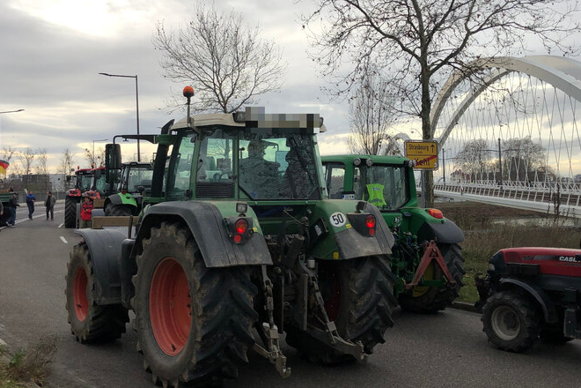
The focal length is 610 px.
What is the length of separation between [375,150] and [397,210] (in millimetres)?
20655

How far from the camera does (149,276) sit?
5.69 m

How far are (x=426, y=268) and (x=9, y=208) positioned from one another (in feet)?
84.5

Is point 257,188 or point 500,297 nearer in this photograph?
point 257,188

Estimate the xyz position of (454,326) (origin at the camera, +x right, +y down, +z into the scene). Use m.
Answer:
(2.22, 1.79, 8.21)

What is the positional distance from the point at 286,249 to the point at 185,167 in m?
1.33

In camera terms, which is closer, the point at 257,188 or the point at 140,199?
the point at 257,188

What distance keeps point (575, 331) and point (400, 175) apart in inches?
158

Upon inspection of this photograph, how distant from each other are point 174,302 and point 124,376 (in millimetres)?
873

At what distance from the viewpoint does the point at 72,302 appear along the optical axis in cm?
728

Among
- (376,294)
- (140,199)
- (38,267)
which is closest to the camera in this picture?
(376,294)

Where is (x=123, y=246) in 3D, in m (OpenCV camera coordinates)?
(-1.74, 0.55, 6.40)

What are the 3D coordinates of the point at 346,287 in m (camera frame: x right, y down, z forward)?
(0.52, 0.86, 5.64)

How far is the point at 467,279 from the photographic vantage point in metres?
11.3

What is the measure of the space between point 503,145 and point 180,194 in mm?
64342

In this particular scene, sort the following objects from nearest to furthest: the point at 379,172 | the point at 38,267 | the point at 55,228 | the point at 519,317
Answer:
the point at 519,317 < the point at 379,172 < the point at 38,267 < the point at 55,228

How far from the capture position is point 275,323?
540 centimetres

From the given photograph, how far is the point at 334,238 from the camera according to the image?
5547 millimetres

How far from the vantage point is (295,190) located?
593 centimetres

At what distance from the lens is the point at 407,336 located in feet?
25.1

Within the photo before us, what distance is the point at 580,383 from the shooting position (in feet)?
18.6

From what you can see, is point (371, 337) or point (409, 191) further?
point (409, 191)

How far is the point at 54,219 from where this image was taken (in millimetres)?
36903
